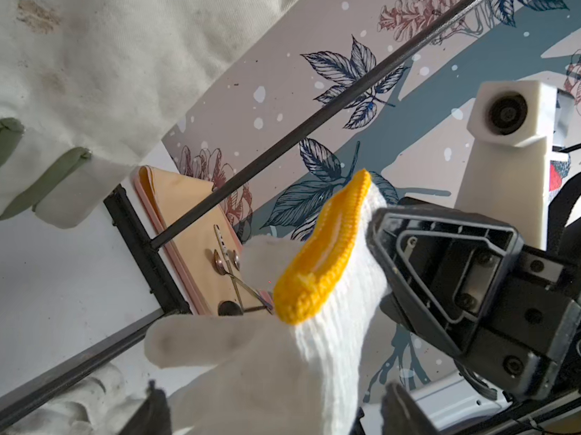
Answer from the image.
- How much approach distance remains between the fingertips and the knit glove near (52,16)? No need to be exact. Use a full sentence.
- The gripper's remaining advance to be level with the knit glove near (52,16) is 13 centimetres.
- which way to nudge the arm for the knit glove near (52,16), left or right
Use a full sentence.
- The knit glove near (52,16) is positioned to the gripper's left.
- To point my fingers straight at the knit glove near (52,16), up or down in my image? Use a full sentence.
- The gripper, to aim squarely at the knit glove near (52,16), must move in the image up.
